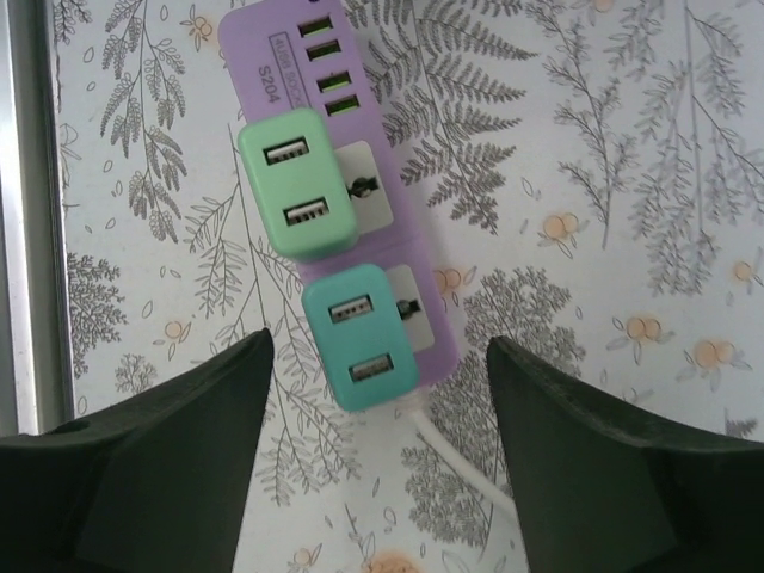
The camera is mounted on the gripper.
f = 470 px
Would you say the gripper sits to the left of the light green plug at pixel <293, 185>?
nope
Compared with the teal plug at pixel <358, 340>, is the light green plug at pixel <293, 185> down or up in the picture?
up
